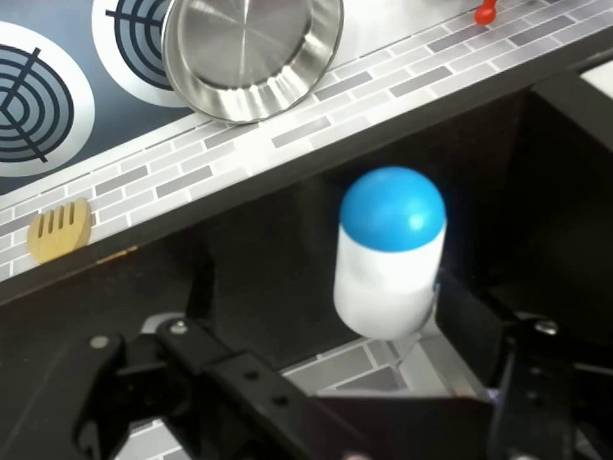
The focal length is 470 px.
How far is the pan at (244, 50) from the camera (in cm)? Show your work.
True span ~ 11.8 cm
Edge pixels: (163, 62), (331, 62)
Span in the image = 331 - 163 = 168 px
Distance from the camera = focal length * true span / span in the image = 470 * 11.8 / 168 = 33.0 cm
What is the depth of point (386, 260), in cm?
12.3
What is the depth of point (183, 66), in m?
0.32
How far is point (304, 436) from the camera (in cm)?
7.5
